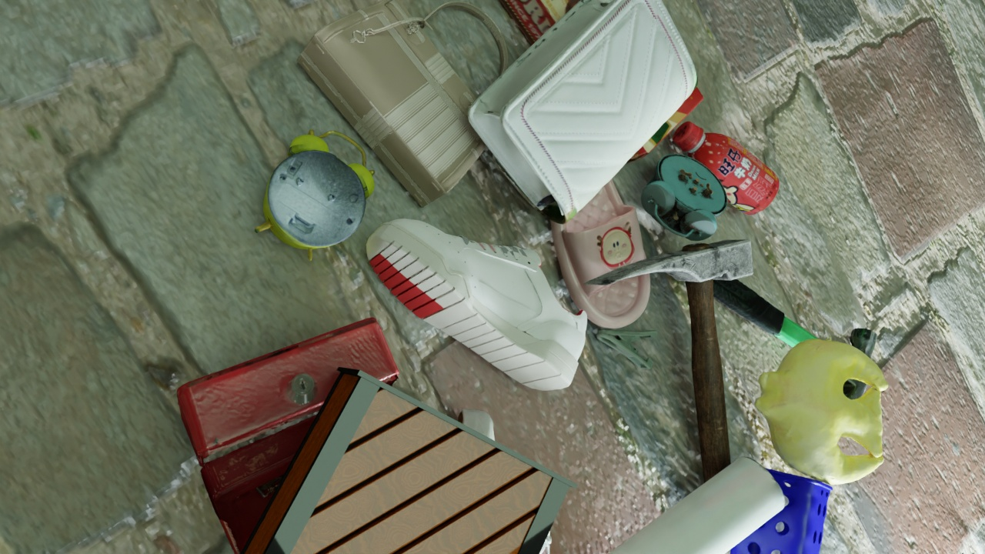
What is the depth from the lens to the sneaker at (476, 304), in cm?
67.0
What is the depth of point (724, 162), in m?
0.801
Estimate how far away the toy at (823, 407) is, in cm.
81.6
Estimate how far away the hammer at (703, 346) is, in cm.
75.8
